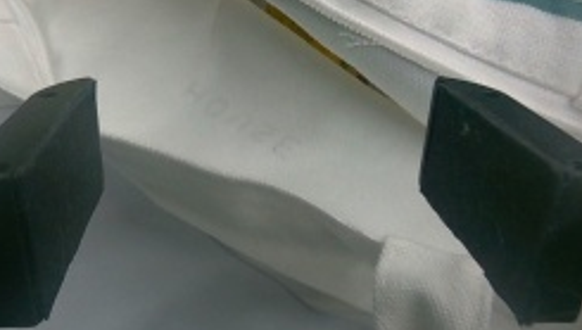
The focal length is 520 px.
Which one is more in the foreground, the surface at x=41, y=217 or the surface at x=279, y=105? Reply in plain English.
That's the surface at x=41, y=217.

From the camera, how far is the surface at x=367, y=24, in millimetres? A rough figure will do. Reply in plain English.
The camera is 144 mm from the surface at x=367, y=24.

Please compute the straight-line distance between the surface at x=41, y=217 and the surface at x=269, y=179. Answer in millimetres. A rough figure will do. Reply in plain English.
Around 115 mm.

Could you tell me how far apart the surface at x=141, y=53 and the surface at x=77, y=22 really are, in millimetres? A rough figure will do. Reply in plain English.
The distance is about 30 mm.

What's the range from the camera to the surface at x=77, y=22, in millimetres? A rough figure will do. Reply in plain English.
Around 202 mm.

